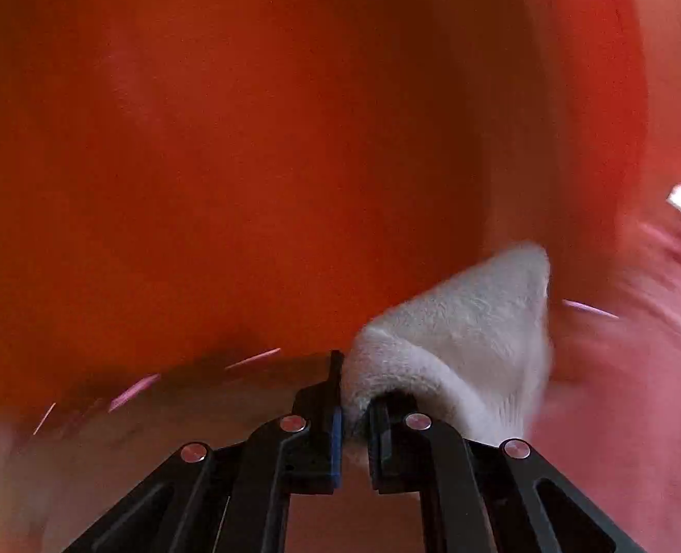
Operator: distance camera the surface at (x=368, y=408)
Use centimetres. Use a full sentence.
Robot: The camera sees the surface at (x=368, y=408) at a depth of 8.6 centimetres.
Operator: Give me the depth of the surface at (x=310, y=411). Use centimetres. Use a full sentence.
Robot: From where the picture was taken, the surface at (x=310, y=411) is about 8.4 centimetres away.
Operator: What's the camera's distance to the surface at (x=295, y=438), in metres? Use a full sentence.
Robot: The surface at (x=295, y=438) sits 0.069 metres from the camera.
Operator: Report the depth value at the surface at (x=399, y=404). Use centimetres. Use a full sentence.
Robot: The distance from the camera to the surface at (x=399, y=404) is 8.5 centimetres.
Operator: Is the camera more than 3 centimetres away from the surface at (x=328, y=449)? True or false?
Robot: True.
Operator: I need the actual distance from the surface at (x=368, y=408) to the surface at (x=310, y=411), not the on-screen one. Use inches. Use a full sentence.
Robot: Measured point to point, the surface at (x=368, y=408) and the surface at (x=310, y=411) are 0.6 inches apart.
